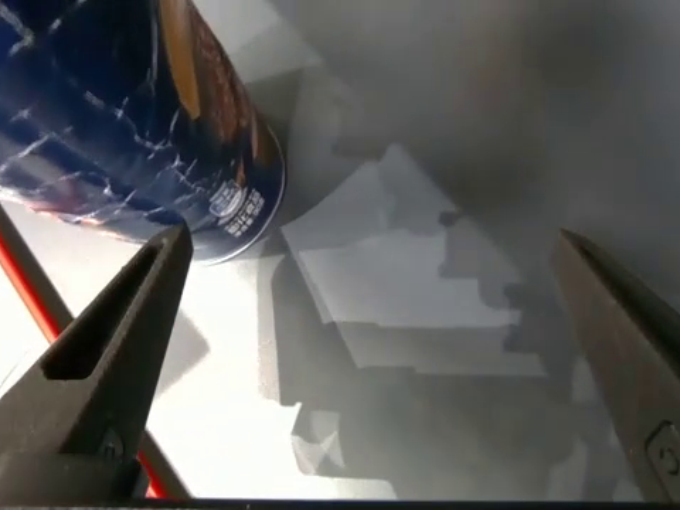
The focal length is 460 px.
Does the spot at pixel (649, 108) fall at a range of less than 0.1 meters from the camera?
Nope.
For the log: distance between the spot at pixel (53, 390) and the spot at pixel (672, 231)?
The real-world distance between the spot at pixel (53, 390) and the spot at pixel (672, 231) is approximately 0.201 meters.
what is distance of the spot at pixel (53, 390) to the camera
From where the picture was taken, the spot at pixel (53, 390) is about 0.072 meters away.
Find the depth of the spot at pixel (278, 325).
The distance from the camera to the spot at pixel (278, 325) is 0.180 meters.
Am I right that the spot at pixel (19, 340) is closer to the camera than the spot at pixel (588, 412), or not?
Nope.
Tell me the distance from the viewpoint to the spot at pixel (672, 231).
In camera coordinates, the spot at pixel (672, 231) has a depth of 0.174 meters.
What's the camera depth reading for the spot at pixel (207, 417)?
The estimated depth of the spot at pixel (207, 417) from the camera is 0.177 meters.
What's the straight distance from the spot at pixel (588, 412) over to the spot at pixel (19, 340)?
As the crow flies, the spot at pixel (588, 412) to the spot at pixel (19, 340) is 0.222 meters.
